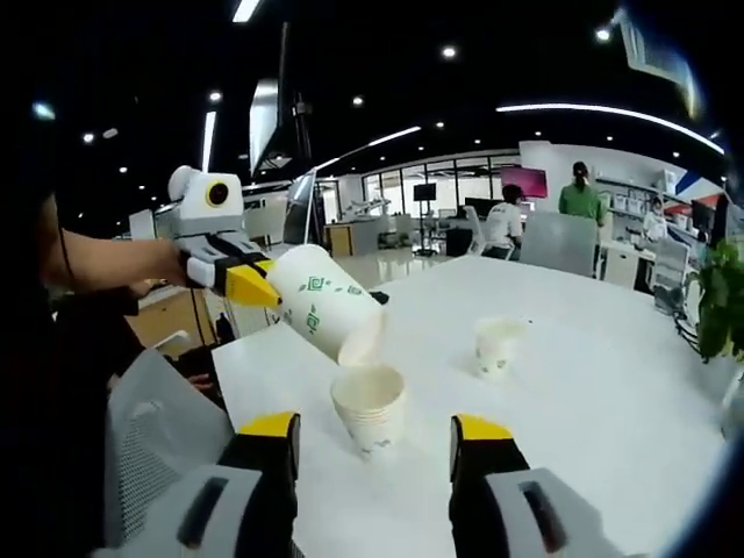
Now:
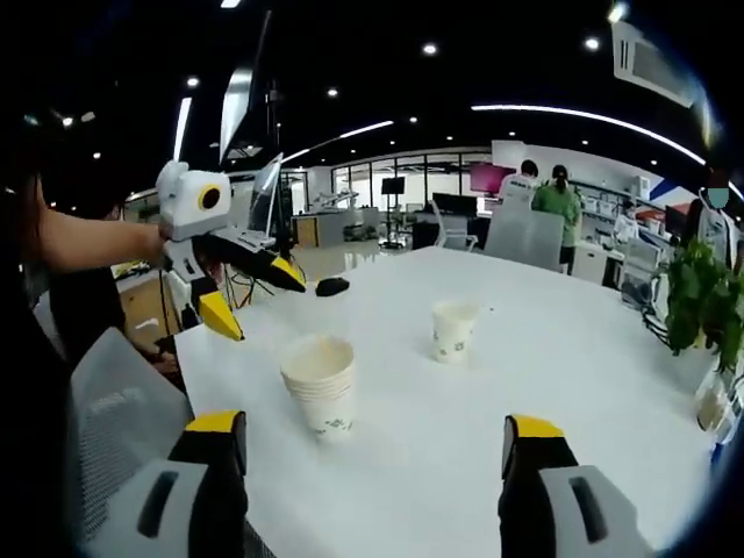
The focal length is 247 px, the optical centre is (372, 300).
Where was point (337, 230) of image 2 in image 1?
[371, 238]
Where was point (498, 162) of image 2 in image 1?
[526, 163]
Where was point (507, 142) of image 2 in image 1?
[534, 142]
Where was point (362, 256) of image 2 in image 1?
[396, 263]
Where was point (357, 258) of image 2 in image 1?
[391, 266]
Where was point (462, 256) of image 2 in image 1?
[499, 265]
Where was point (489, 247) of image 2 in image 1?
[525, 254]
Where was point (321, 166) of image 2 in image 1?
[352, 175]
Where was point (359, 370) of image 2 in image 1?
[404, 388]
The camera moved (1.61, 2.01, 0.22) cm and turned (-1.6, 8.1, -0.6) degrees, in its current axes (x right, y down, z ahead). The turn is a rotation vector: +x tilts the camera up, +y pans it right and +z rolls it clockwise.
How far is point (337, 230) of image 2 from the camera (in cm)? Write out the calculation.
In image 1: (371, 238)
Lens distortion: small
Without the rotation = (371, 238) rotated by (1.6, -8.1, 0.6) degrees = (336, 230)
Disparity in x = 336 - 337 = -1 px, too small to triangulate
Depth by eye: about 515.9 cm
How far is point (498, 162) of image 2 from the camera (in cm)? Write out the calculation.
In image 1: (526, 163)
Lens distortion: too large to triangulate
Depth by eye: about 405.4 cm
